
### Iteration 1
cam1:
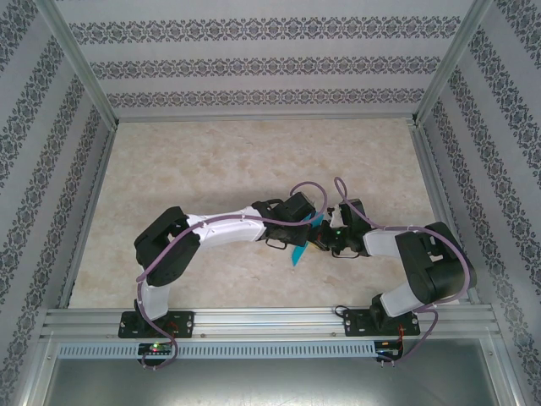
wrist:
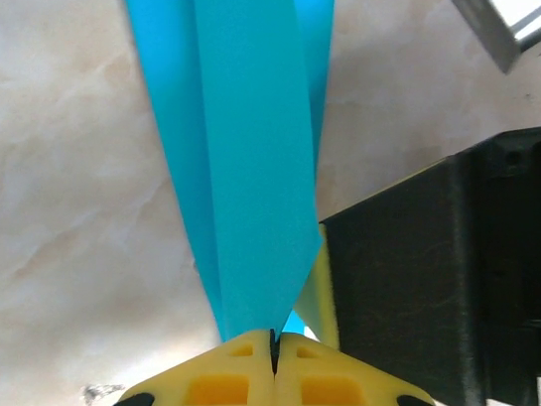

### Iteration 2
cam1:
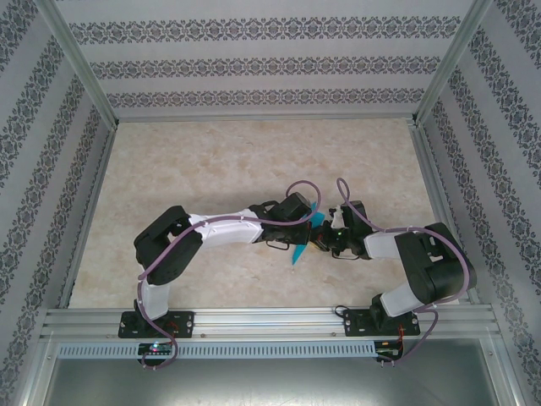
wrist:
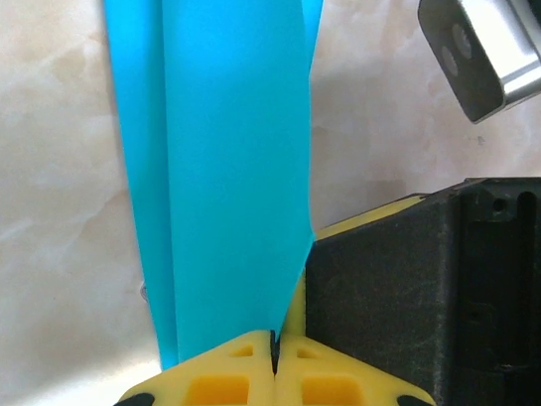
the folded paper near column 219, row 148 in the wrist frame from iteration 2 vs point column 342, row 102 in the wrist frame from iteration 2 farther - Point column 342, row 102 in the wrist frame from iteration 2
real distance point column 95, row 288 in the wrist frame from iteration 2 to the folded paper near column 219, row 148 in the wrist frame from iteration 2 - 54 mm
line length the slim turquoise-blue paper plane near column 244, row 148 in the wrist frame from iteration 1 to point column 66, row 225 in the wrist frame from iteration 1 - 60 mm
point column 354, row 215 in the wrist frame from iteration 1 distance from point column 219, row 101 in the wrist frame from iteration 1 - 57 mm
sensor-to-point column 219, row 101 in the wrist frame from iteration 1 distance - 122 mm
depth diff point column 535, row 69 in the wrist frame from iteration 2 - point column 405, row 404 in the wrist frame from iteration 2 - 27 mm
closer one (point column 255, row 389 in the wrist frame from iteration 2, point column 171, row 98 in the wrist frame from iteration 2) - Point column 255, row 389 in the wrist frame from iteration 2
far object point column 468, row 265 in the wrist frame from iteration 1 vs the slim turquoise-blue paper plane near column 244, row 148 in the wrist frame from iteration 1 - The slim turquoise-blue paper plane near column 244, row 148 in the wrist frame from iteration 1
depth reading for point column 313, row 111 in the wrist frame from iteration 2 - 139 mm
